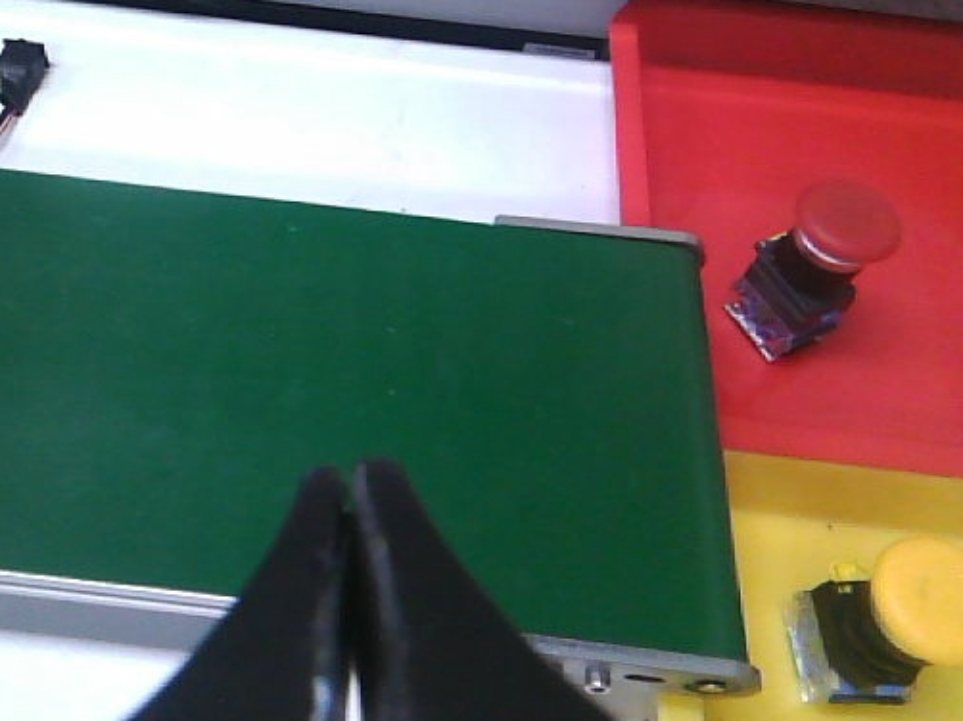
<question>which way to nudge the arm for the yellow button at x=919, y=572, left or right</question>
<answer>For the yellow button at x=919, y=572, it's right.</answer>
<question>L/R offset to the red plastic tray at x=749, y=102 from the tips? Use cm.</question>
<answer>Looks like 20.4 cm to the right.</answer>
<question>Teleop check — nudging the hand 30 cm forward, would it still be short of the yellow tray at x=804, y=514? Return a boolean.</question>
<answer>False</answer>
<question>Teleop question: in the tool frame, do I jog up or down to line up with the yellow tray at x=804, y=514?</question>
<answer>It's down.</answer>
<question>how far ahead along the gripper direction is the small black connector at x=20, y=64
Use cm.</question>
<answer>Roughly 37.1 cm ahead of the tips.</answer>
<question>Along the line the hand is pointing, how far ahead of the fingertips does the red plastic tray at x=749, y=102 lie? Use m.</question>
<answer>Close to 0.380 m.</answer>
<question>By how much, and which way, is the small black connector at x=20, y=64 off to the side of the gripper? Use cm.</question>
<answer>About 15.9 cm to the left.</answer>
